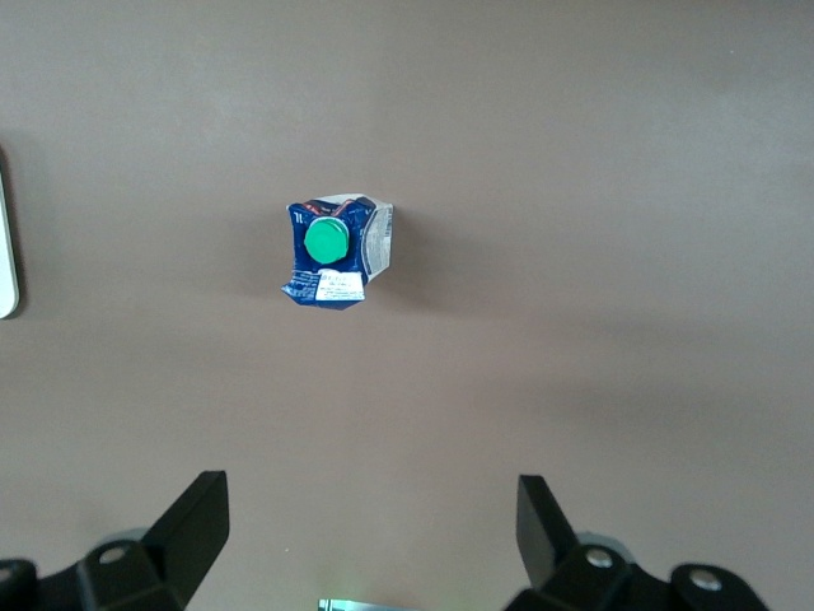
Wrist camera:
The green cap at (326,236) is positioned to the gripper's left.
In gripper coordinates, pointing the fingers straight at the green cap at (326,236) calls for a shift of 5 cm to the left and 9 cm up.
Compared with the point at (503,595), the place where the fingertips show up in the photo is higher.
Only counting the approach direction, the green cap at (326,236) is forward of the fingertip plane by 21 cm.
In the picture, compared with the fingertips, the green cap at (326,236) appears higher.
